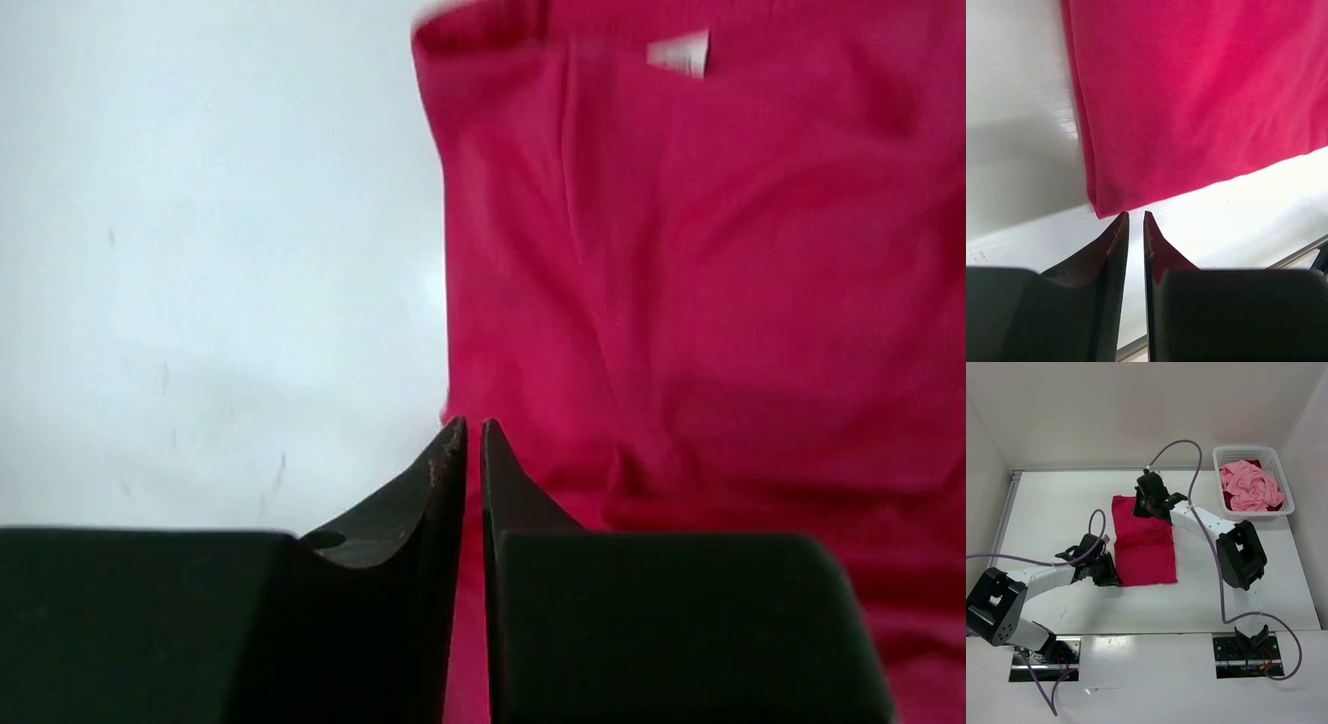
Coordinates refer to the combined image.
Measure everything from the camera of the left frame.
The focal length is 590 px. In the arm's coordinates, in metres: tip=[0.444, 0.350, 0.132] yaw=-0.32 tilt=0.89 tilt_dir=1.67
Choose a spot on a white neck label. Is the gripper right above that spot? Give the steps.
White neck label: at (679, 53)
Where the gripper would land: (593, 389)
Offset right in the image: about 0.031 m
Offset up in the image: about 0.124 m
Image right, in the arm's axes = (cos(yaw), sin(yaw)) = (cos(-0.32), sin(-0.32)) = (0.949, -0.315)
Image up, in the arm's axes = (-sin(yaw), cos(yaw)) = (0.315, 0.949)
Move = offset right * image right + offset up * image up = 0.031 * (0.949, -0.315) + 0.124 * (0.315, 0.949) = (0.068, 0.108) m
New position = tip + move = (0.444, 0.350) + (0.068, 0.108) = (0.512, 0.458) m
Length of the move = sqrt(0.068^2 + 0.108^2) = 0.128 m
Lined up (within 0.02 m)? 0.128 >= 0.02, so no
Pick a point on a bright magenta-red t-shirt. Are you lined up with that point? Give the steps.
Bright magenta-red t-shirt: at (710, 271)
Where the gripper would land: (593, 389)
Offset right in the image: about 0.043 m
Offset up in the image: about 0.045 m
Image right, in the arm's axes = (cos(yaw), sin(yaw)) = (cos(-0.32), sin(-0.32)) = (0.949, -0.315)
Image up, in the arm's axes = (-sin(yaw), cos(yaw)) = (0.315, 0.949)
Move = offset right * image right + offset up * image up = 0.043 * (0.949, -0.315) + 0.045 * (0.315, 0.949) = (0.055, 0.029) m
New position = tip + move = (0.444, 0.350) + (0.055, 0.029) = (0.499, 0.379) m
Length of the move = sqrt(0.055^2 + 0.029^2) = 0.062 m
Lined up (within 0.02 m)? 0.062 >= 0.02, so no
